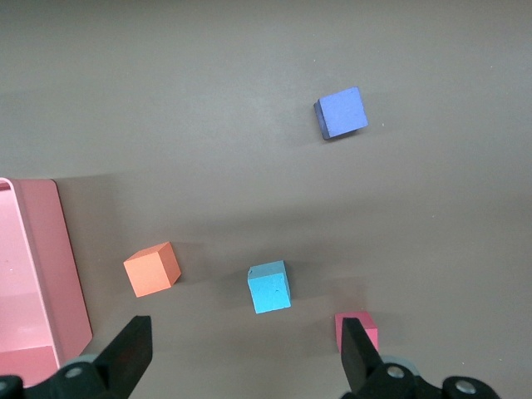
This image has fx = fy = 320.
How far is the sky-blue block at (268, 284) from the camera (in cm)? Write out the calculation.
True size ≈ 7.4 cm
Endpoints: (264, 264), (273, 309)
Size in the image = √((273 − 264)² + (309 − 264)²) = 46 px
Depth = focal length × true size / size in the image = 320 × 7.4 / 46 = 51.5 cm
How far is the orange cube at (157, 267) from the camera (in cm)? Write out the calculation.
True size ≈ 7.9 cm
Endpoints: (129, 278), (176, 261)
Size in the image = √((176 − 129)² + (278 − 261)²) = 50 px
Depth = focal length × true size / size in the image = 320 × 7.9 / 50 = 50.6 cm
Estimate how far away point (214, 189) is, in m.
0.55
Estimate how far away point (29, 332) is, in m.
0.58
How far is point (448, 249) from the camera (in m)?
0.56
